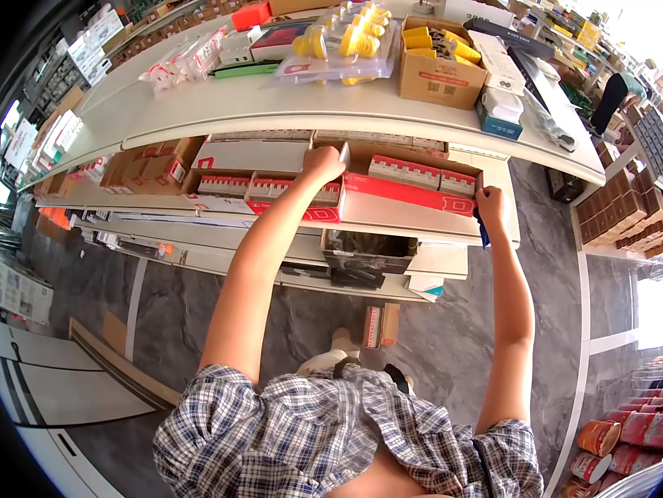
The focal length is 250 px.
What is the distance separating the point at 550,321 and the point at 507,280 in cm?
161.5

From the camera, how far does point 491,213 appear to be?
0.424m

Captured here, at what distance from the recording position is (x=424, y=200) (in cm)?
53.9

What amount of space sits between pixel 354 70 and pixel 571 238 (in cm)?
237.2

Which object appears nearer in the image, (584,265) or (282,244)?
(282,244)

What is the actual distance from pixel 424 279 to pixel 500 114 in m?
1.119

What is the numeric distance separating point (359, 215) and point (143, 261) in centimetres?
204.4

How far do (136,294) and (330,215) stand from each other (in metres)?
2.019

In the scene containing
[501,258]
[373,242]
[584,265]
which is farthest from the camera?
[584,265]

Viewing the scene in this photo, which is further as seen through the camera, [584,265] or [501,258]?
[584,265]

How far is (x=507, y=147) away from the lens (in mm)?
256

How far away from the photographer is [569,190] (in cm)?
141.2

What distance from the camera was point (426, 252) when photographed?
90.5 cm

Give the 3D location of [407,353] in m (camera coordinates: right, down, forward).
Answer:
(0.438, 0.623, 1.360)

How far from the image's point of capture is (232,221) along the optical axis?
3.524ft

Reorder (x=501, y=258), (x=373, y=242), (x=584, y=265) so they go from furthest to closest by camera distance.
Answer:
(x=584, y=265) → (x=373, y=242) → (x=501, y=258)

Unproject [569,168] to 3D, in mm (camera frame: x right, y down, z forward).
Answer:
(355, -120, 241)

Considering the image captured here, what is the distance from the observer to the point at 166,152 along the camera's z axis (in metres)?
0.633

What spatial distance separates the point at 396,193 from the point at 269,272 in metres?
0.337

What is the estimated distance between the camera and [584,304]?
125.5cm

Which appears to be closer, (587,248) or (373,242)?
(373,242)

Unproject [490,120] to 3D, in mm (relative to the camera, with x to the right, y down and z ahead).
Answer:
(186, -153, 231)

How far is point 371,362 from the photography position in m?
1.281
